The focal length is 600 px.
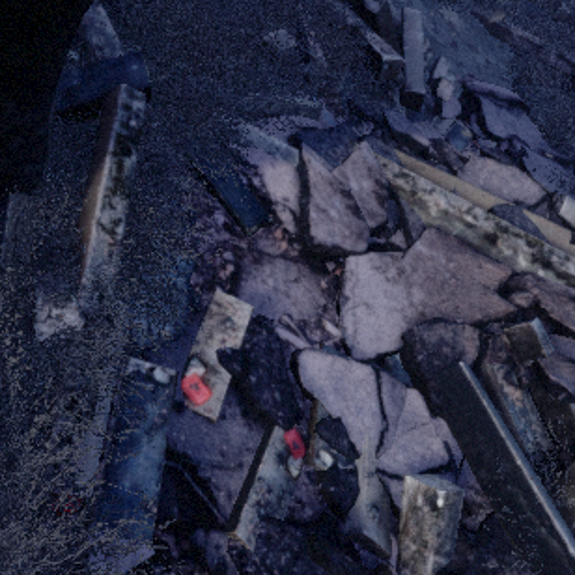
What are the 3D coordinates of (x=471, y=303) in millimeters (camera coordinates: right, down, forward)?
(1116, 71, 3823)

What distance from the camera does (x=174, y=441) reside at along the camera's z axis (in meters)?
2.58

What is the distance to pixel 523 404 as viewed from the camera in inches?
141

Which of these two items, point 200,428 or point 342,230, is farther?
point 342,230

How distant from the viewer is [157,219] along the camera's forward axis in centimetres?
296

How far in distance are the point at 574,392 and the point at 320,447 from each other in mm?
1465

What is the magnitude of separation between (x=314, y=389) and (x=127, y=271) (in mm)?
1136

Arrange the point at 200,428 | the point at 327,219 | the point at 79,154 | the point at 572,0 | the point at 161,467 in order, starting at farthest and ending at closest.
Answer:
the point at 572,0 → the point at 327,219 → the point at 79,154 → the point at 200,428 → the point at 161,467

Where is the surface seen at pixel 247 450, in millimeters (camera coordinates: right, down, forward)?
(-193, 716, 2787)

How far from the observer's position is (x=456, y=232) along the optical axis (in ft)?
14.2

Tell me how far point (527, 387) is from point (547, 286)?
2.60 feet

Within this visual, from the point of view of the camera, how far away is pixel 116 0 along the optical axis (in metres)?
3.73

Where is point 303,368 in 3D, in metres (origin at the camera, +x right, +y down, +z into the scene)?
(0.07, 0.40, 3.14)

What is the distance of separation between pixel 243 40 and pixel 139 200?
1759 millimetres

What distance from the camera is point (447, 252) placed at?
13.3 feet

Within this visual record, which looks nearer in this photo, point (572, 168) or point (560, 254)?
point (560, 254)

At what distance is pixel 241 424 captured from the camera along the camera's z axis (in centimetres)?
283

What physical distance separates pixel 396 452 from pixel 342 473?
1.21ft

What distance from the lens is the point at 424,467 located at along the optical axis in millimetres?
3206

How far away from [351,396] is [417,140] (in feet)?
8.21

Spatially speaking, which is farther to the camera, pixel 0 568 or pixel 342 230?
pixel 342 230

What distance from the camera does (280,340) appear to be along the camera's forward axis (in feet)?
10.6

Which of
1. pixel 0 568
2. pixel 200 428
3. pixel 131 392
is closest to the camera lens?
pixel 0 568
